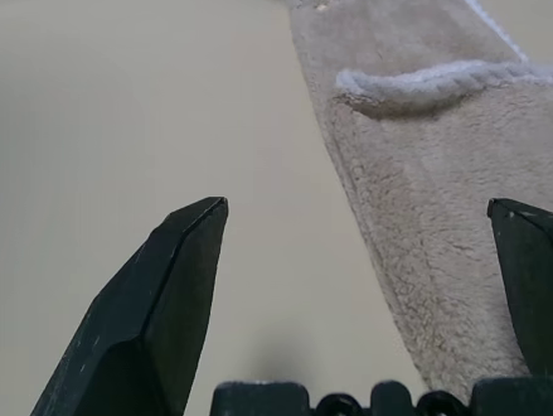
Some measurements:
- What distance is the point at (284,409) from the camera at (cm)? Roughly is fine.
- 6 centimeters
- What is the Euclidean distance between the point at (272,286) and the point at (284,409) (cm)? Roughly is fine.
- 11 centimeters
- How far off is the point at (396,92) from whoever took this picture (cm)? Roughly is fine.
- 22 centimeters
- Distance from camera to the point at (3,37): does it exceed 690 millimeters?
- no
